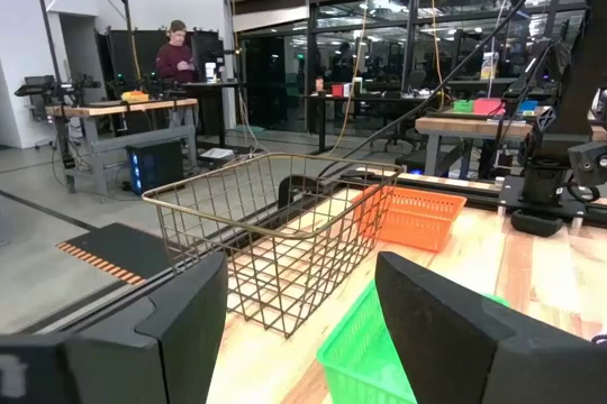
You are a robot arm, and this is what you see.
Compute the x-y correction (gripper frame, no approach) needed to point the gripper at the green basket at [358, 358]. 63 millimetres to the right, 176 millimetres down
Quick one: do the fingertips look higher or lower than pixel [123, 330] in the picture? higher
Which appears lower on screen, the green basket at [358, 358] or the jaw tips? the green basket at [358, 358]
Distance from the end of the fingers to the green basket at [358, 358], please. 241 millimetres
